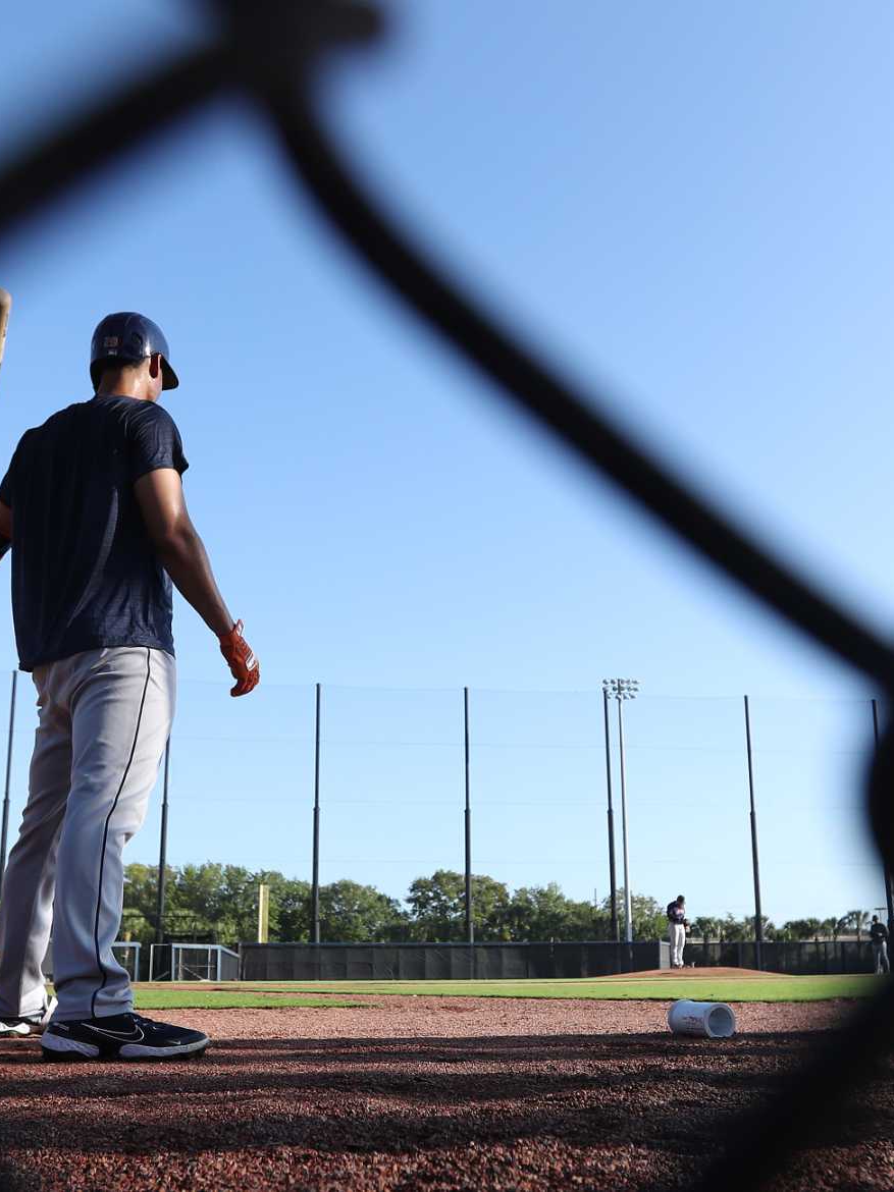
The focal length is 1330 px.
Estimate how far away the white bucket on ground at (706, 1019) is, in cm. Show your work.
Edge pixels: (667, 1016), (736, 1022)
Actual size ~ 20.4 cm
Size in the image = sqrt((736 - 667)**2 + (1022 - 1016)**2) = 69 px
Depth = focal length * actual size / size in the image = 1330 * 20.4 / 69 = 393.2 cm
